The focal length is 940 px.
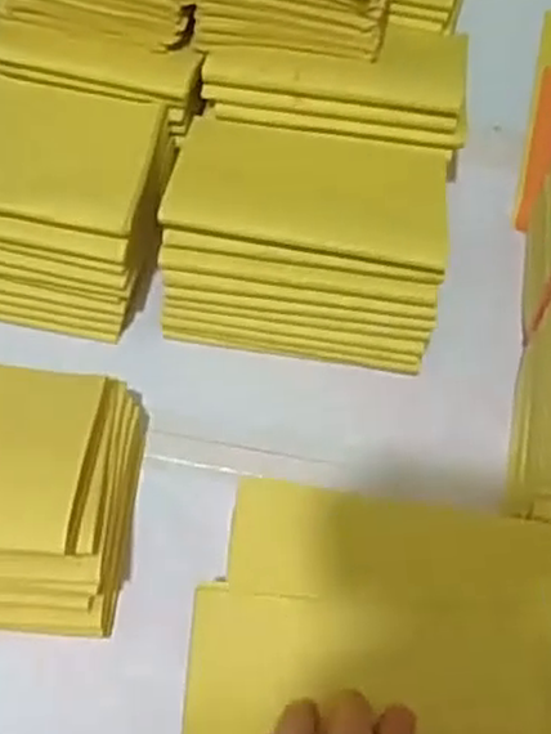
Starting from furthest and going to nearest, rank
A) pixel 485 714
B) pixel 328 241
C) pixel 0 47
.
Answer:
1. pixel 0 47
2. pixel 328 241
3. pixel 485 714

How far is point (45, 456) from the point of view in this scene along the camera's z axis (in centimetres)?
45.1

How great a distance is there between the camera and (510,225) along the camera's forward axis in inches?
26.13

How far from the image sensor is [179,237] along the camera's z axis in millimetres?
530

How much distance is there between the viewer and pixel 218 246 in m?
0.530

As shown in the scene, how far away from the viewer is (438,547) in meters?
0.472

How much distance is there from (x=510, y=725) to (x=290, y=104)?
0.377 m

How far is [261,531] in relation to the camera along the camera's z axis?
1.558ft

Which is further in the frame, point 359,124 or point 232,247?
point 359,124

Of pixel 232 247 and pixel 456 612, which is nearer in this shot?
pixel 456 612

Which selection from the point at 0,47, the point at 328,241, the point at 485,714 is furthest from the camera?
the point at 0,47

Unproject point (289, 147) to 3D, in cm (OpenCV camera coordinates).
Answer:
(0.8, -12.7, 53.6)

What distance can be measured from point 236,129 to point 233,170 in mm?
30

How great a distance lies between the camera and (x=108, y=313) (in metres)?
0.566

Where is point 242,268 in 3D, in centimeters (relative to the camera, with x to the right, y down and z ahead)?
(-1.9, -5.7, 53.7)

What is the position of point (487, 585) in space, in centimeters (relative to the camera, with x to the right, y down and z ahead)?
(10.1, 10.3, 46.0)

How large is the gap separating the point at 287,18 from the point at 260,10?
0.058 ft

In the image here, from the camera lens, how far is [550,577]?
0.470 metres

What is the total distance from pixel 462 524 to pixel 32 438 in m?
0.219

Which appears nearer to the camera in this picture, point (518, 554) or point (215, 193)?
point (518, 554)

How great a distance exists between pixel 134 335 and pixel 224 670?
238mm

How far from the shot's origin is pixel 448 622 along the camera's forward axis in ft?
1.482

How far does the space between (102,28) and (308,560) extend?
0.360 metres
